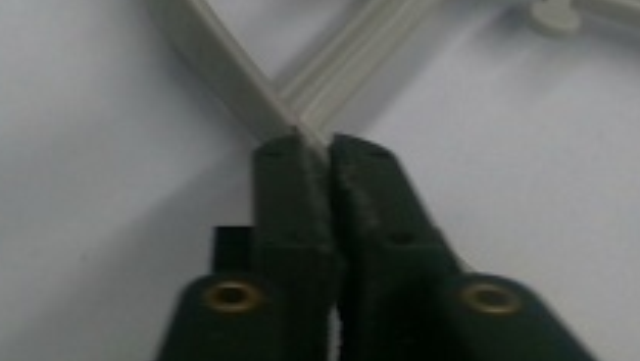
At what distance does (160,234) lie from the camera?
0.410ft

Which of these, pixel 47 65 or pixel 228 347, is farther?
pixel 47 65

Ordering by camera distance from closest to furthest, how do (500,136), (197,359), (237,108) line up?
(197,359), (237,108), (500,136)

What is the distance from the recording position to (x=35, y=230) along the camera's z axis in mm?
123

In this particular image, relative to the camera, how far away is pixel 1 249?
121 mm

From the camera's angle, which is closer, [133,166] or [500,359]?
[500,359]

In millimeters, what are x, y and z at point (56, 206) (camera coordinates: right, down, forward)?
(-51, 5, 125)

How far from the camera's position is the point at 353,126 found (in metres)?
0.129

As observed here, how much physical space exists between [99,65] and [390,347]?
0.094m

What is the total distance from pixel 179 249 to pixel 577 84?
92mm

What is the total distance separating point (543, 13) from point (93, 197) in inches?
3.98

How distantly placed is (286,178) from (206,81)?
4.8 centimetres

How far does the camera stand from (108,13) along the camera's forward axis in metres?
0.145

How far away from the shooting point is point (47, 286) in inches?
4.67

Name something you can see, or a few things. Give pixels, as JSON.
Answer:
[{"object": "hanger", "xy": [408, 13]}]

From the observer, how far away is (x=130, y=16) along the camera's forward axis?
0.146 m

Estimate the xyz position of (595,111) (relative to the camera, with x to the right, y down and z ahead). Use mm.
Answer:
(58, -15, 146)

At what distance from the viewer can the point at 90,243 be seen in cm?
12.3
